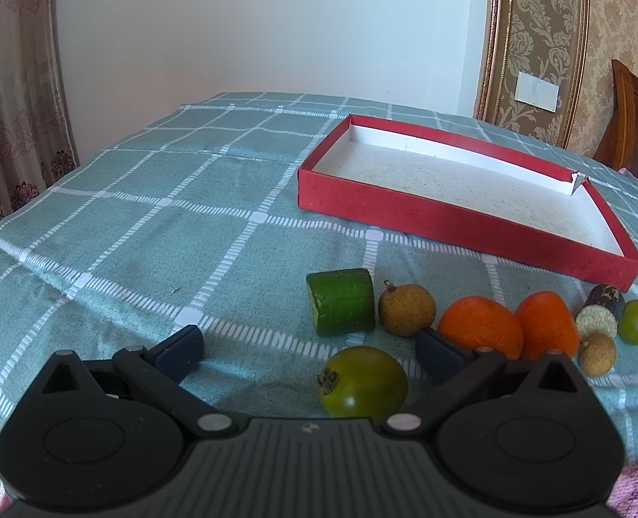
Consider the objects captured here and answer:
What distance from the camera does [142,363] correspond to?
82mm

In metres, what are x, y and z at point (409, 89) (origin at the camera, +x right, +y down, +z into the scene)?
(0.249, -0.458, 0.768)

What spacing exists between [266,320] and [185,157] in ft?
0.803

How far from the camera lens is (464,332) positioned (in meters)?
0.124

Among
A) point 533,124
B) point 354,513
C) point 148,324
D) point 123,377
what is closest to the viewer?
point 354,513

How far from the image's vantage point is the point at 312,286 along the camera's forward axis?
0.484 feet

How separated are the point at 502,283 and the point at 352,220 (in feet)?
0.387

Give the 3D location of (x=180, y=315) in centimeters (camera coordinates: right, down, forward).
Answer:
(-7.4, 3.0, 16.0)

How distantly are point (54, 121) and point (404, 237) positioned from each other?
1.033 meters

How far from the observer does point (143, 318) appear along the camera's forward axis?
156 millimetres

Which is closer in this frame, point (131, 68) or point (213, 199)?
point (213, 199)

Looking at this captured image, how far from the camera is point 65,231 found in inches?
8.32

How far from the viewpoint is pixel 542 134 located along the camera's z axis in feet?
2.488

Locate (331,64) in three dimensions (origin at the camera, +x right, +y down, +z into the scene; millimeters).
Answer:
(36, -497, 721)

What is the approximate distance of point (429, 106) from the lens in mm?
798

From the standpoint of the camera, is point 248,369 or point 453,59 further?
point 453,59

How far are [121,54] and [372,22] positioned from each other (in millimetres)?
683

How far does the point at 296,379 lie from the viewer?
13.8cm

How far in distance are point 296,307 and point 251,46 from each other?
774 mm

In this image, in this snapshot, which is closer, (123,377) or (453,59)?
(123,377)

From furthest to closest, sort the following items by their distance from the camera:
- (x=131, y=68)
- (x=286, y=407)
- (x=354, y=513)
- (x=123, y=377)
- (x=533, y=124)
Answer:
(x=533, y=124) > (x=131, y=68) > (x=286, y=407) > (x=123, y=377) > (x=354, y=513)

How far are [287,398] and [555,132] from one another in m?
1.083

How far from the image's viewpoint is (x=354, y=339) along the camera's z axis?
0.158 m
